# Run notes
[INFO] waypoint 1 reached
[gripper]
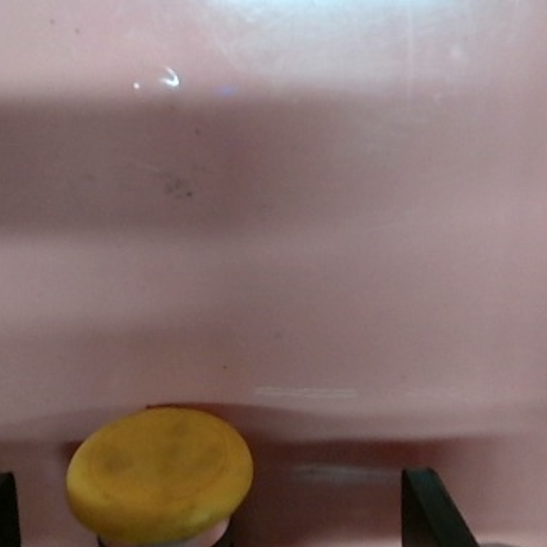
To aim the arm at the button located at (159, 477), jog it 1.0 cm to the left and 1.3 cm up.
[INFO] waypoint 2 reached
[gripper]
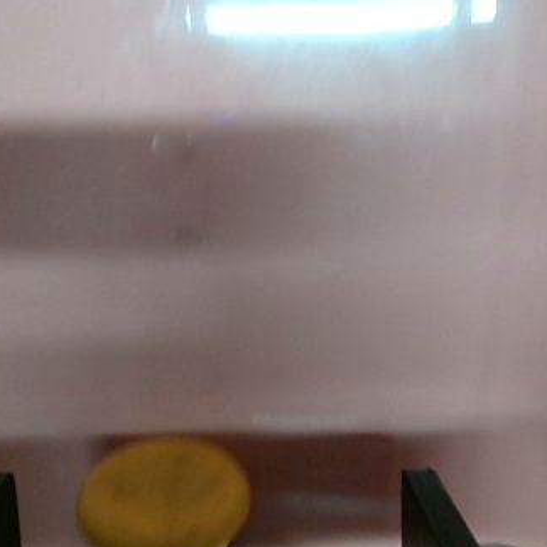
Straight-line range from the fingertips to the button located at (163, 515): 1.9 cm.
